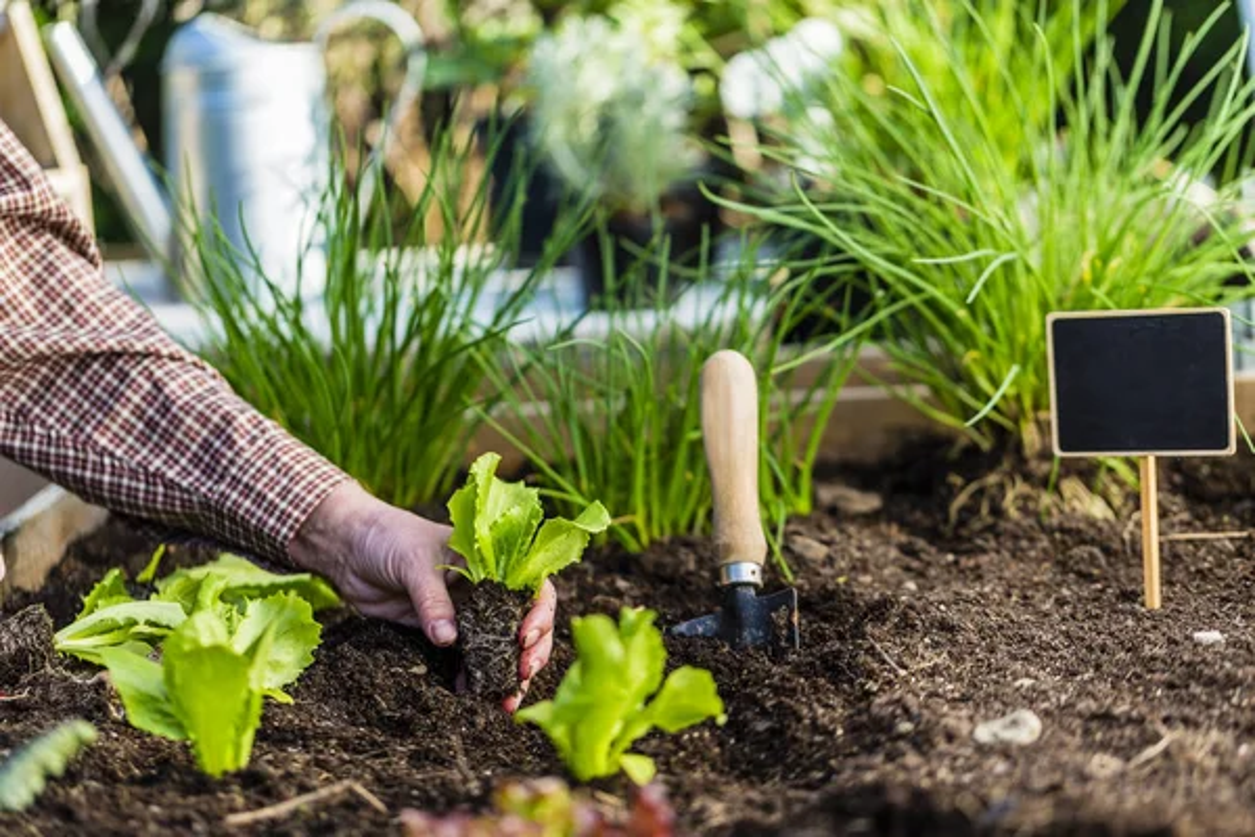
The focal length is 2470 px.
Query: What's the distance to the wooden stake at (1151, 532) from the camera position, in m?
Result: About 1.32 metres.
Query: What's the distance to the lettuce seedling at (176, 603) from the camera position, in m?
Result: About 1.31 metres.
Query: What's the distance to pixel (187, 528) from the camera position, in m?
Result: About 1.45 metres.
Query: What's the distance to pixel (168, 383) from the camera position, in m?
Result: About 1.42 metres.
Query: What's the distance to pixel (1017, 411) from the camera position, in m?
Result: About 1.60 metres.
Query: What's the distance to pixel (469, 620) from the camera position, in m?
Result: About 1.27 metres.
